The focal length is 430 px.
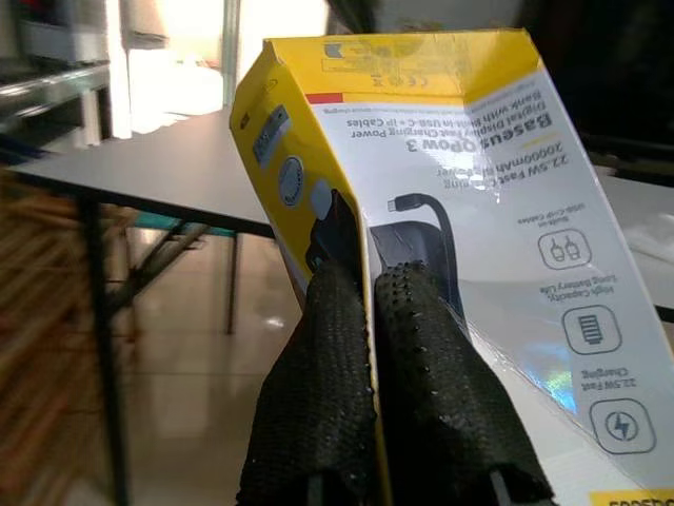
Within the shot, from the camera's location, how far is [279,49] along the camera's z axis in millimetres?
131

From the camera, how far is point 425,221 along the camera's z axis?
12.1 cm

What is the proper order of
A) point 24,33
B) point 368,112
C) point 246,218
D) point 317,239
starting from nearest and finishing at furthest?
point 317,239 < point 368,112 < point 246,218 < point 24,33

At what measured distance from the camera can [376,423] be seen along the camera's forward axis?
62 millimetres

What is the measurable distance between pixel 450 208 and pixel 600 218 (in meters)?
0.041

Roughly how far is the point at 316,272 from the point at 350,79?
0.255 ft

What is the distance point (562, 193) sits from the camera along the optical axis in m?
0.124

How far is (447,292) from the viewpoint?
0.381 feet

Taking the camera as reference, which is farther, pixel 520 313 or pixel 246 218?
pixel 246 218

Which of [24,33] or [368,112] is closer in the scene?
[368,112]

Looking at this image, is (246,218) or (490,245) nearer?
(490,245)

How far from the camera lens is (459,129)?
0.137 m

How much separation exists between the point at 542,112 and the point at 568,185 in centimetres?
2.5

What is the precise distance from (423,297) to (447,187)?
0.215 ft

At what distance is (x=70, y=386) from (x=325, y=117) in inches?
34.30

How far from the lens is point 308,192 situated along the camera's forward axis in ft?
0.346

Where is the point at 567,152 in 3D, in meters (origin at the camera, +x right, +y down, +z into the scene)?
(0.069, -0.029, 0.125)

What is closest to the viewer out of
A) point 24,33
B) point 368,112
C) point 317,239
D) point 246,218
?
point 317,239

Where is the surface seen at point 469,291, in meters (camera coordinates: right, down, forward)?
(0.037, 0.011, 0.117)

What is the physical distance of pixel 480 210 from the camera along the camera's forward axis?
12.7 centimetres

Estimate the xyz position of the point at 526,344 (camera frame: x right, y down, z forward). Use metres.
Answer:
(0.050, 0.024, 0.110)

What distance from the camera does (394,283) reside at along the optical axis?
0.076 metres

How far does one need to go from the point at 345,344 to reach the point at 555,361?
0.237 feet
